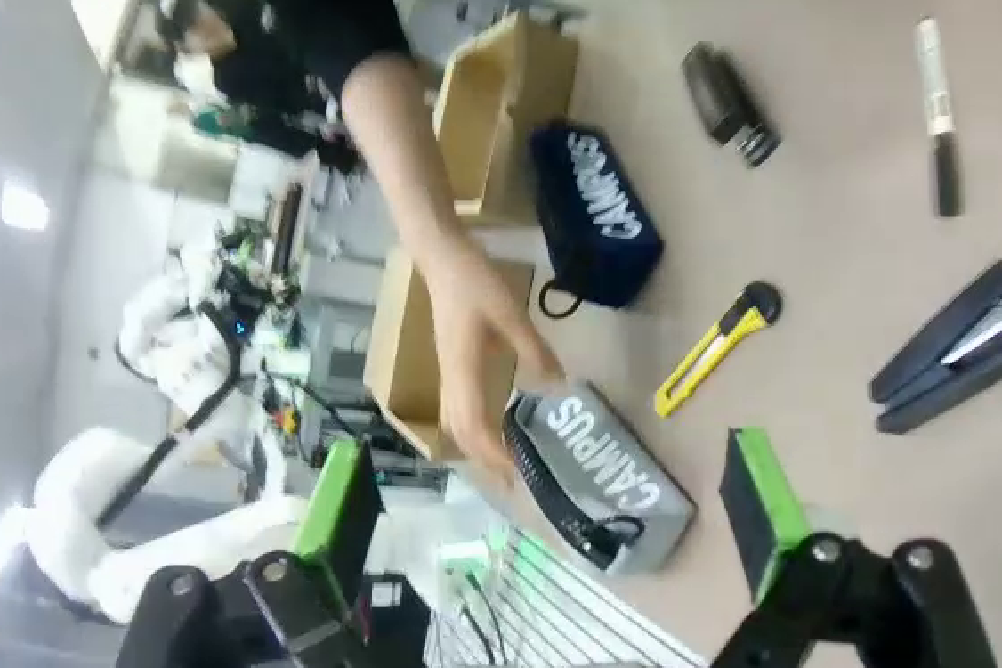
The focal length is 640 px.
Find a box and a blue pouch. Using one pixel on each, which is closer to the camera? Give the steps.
Box: pixel (524, 98), depth ~ 71.4 cm
Blue pouch: pixel (604, 241), depth ~ 55.2 cm
Depths: 55.2 < 71.4
Closer: blue pouch
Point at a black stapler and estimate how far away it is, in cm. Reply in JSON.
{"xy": [986, 332], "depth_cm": 28.0}
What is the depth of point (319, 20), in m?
0.505
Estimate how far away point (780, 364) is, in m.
0.429
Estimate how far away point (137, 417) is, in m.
5.007
